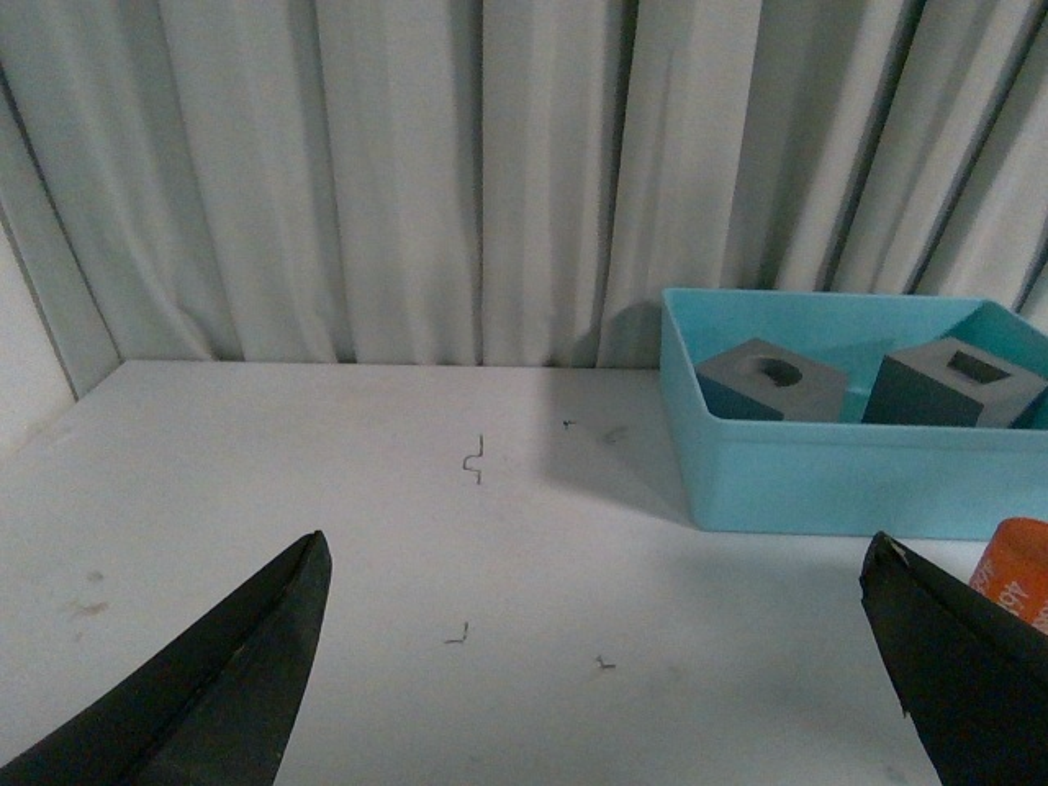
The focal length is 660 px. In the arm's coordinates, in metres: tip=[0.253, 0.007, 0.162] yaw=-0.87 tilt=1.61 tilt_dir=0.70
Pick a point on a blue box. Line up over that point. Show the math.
Blue box: at (827, 498)
Spot straight below the gripper: below the image
Error right in the image ≈ 0.212 m
Error up in the image ≈ 0.292 m
Image right, in the arm's axes = (cos(yaw), sin(yaw)) = (cos(-0.87), sin(-0.87)) = (0.645, -0.764)
Image up, in the arm's axes = (-sin(yaw), cos(yaw)) = (0.764, 0.645)
Move = error right × image right + error up × image up = 0.212 × (0.645, -0.764) + 0.292 × (0.764, 0.645) = (0.360, 0.026) m
Goal = tip + move = (0.253, 0.007) + (0.360, 0.026) = (0.613, 0.033) m
Length of the move = √(0.360² + 0.026²) = 0.361 m
Already lined up (within 0.02 m)? 0.361 ≥ 0.02, so no
